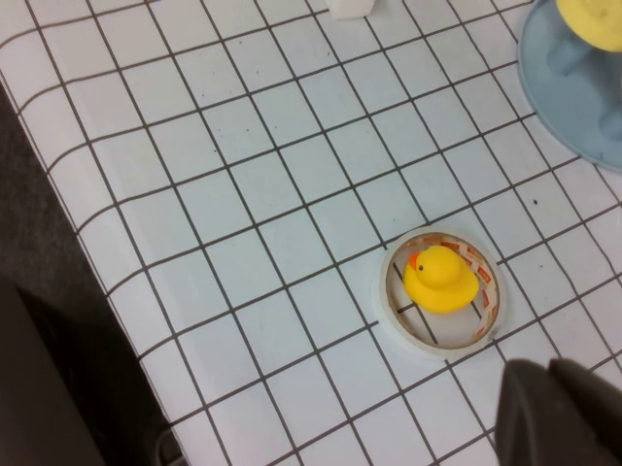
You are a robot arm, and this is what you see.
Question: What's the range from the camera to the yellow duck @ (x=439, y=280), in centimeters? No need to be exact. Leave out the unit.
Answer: 39

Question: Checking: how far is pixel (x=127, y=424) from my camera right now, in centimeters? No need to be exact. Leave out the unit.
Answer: 99

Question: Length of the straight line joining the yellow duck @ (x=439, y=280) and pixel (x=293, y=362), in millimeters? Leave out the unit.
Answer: 111

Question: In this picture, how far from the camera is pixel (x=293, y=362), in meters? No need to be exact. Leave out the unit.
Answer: 0.39

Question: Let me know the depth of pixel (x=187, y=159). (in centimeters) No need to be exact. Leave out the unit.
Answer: 42

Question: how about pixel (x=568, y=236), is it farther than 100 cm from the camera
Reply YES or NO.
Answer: NO

